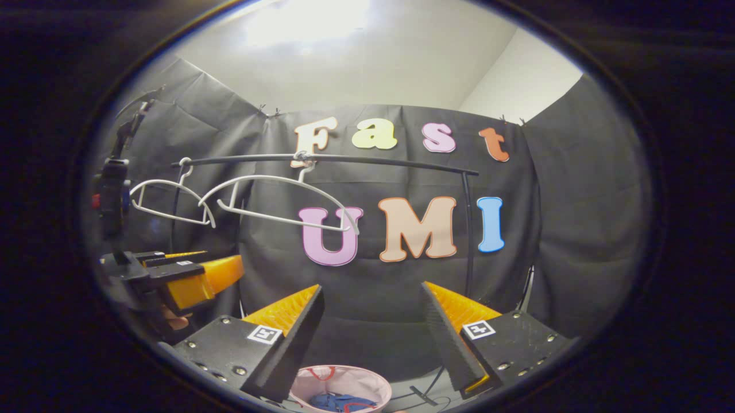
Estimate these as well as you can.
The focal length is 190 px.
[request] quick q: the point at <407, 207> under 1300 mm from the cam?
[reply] Yes
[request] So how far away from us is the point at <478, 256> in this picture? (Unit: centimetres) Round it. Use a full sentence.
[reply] From where the picture was taken, the point at <478, 256> is about 71 cm away.
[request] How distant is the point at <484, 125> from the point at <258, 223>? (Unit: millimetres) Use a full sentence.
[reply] The point at <258, 223> and the point at <484, 125> are 1469 mm apart.
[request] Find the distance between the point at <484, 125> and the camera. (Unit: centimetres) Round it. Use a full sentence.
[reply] The point at <484, 125> sits 89 cm from the camera.
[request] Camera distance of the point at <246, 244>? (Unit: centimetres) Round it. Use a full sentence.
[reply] The z-distance from the camera to the point at <246, 244> is 76 cm.
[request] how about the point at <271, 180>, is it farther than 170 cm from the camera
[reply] No
